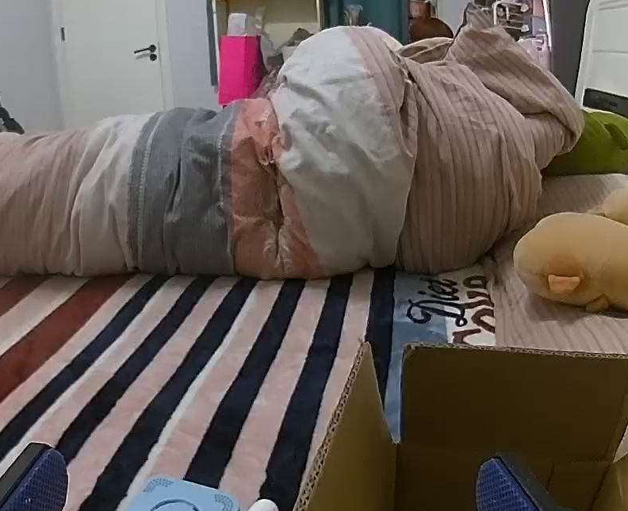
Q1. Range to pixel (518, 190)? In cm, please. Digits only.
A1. 61.5

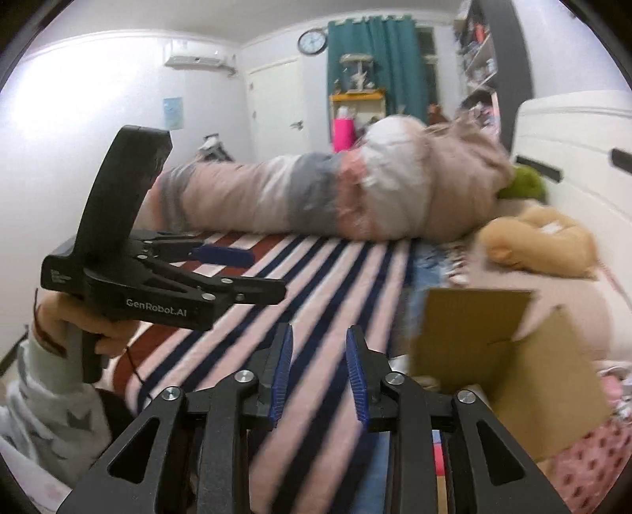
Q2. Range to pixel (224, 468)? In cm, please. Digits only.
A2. 4.1

